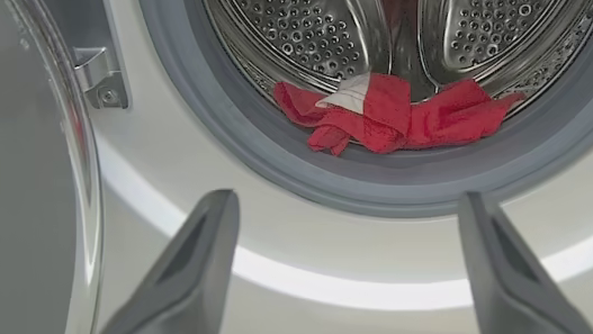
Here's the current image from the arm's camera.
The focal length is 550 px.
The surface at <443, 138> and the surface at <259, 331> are 0.20m apart.
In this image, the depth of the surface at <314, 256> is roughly 0.42m.
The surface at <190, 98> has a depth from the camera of 0.36m.
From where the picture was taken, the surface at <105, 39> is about 0.34m away.
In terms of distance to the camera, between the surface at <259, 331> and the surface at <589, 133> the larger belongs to the surface at <259, 331>.
